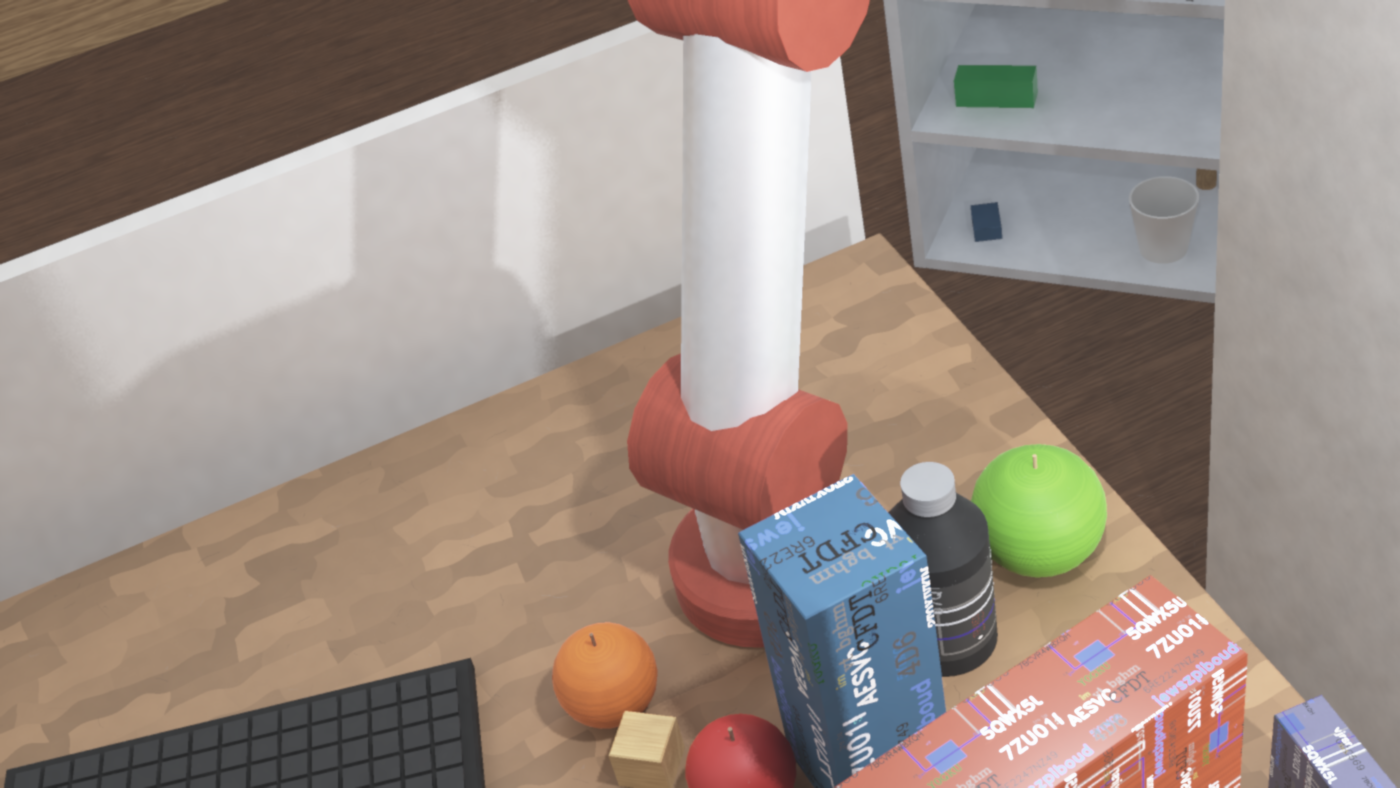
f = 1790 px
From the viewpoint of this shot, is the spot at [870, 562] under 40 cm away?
Nope
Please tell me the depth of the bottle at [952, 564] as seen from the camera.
100.5 cm
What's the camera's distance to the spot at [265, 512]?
127.6 cm
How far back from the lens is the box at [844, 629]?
89.0 cm
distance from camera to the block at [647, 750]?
103.0 cm
